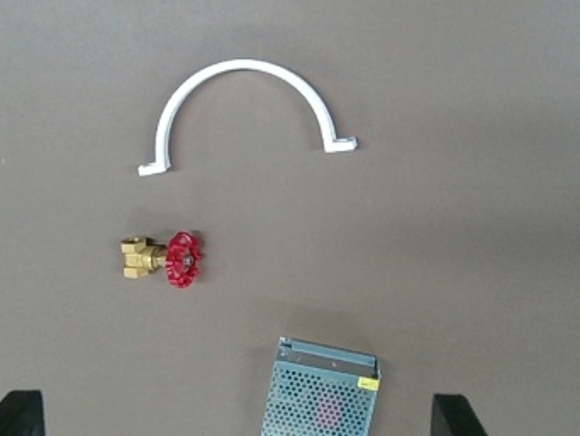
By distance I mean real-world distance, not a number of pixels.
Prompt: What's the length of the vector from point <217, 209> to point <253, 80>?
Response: Straight line: 12.6 cm.

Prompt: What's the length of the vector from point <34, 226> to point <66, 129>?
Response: Straight line: 10.4 cm.

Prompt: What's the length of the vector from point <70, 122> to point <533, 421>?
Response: Straight line: 53.2 cm.

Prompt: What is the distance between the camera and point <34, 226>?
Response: 64.3 cm or so.

